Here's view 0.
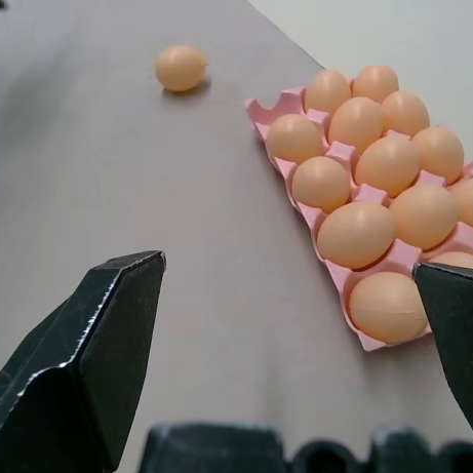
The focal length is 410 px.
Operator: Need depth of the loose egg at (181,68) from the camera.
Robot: 36 centimetres
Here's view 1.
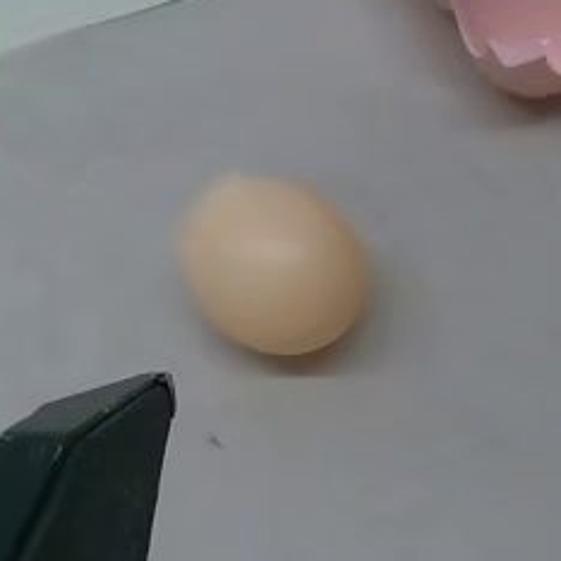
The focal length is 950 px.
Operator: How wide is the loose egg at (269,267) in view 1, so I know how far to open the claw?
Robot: 5 centimetres
